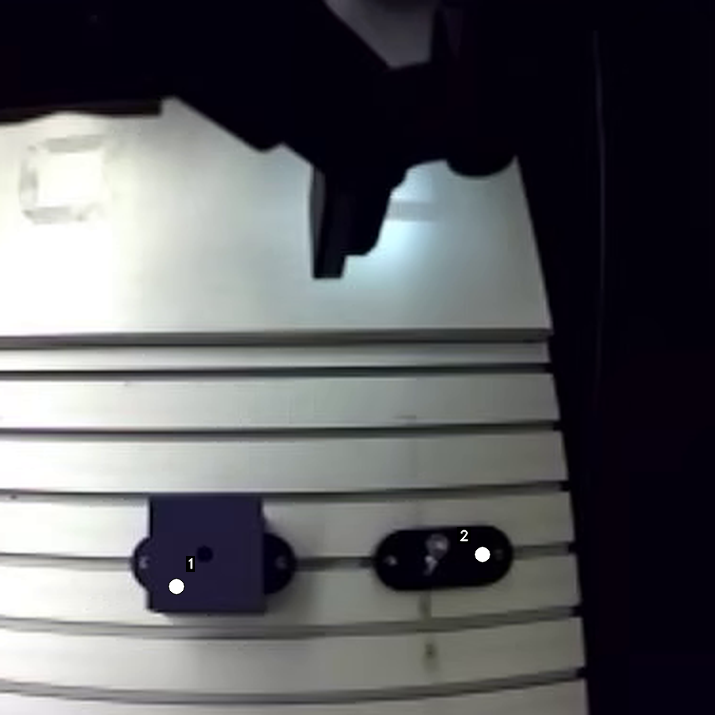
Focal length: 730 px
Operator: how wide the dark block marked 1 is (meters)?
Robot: 0.074
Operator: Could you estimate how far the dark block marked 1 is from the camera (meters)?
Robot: 0.445
